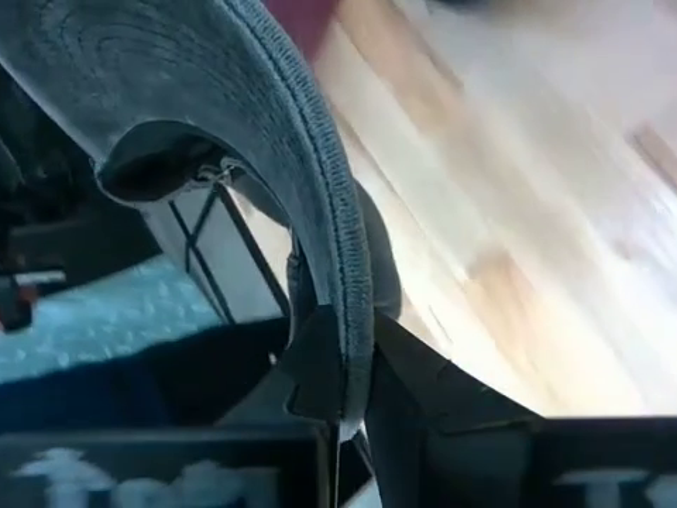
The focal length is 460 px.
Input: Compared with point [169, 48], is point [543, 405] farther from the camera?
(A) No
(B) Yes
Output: (B) Yes
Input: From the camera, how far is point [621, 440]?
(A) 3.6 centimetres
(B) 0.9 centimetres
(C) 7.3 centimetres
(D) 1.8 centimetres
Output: (A) 3.6 centimetres
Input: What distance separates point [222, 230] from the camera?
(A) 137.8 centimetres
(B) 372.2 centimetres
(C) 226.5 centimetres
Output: (C) 226.5 centimetres
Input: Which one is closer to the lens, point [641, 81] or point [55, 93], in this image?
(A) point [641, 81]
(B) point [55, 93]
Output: (B) point [55, 93]
